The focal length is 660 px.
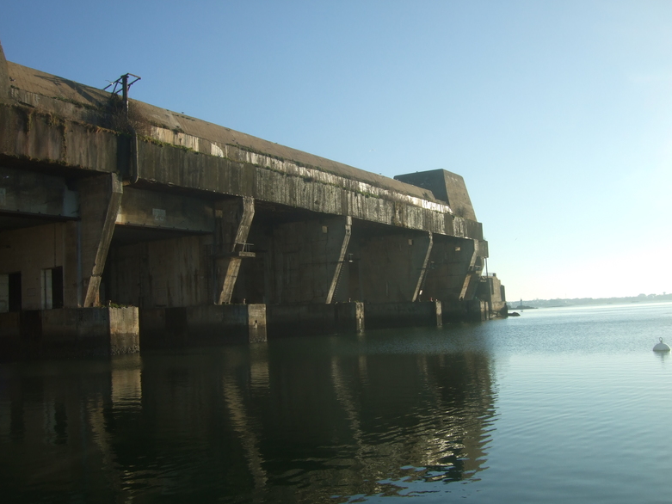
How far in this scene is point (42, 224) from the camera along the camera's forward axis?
3113 cm

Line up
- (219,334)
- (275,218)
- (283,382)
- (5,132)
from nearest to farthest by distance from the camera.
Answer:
(283,382) → (5,132) → (219,334) → (275,218)

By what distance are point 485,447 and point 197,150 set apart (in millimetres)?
28710

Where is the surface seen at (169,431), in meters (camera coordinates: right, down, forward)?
(-3.09, 3.32, 12.22)

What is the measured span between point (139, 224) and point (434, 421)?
2425 cm

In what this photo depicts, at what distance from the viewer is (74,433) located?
481 inches

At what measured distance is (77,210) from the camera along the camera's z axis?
98.1 ft

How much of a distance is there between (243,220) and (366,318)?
74.6ft

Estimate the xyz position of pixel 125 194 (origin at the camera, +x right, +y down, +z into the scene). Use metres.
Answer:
(-10.38, -2.82, 32.51)

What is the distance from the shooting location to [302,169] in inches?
1807

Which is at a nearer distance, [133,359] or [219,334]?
[133,359]

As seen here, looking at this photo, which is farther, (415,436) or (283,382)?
(283,382)

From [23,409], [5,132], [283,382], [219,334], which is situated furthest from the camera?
[219,334]

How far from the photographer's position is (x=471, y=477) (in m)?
8.73

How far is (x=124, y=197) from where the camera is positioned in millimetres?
32319

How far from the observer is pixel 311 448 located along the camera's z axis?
10.6m

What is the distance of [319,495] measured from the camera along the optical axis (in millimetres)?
8110

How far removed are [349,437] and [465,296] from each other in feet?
199

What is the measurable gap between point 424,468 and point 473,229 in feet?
201

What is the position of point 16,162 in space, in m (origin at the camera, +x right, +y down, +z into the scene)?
(-12.80, -3.61, 26.48)

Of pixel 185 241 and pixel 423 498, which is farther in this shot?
pixel 185 241

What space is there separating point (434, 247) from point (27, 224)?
44.4 m

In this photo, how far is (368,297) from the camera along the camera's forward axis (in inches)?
2400
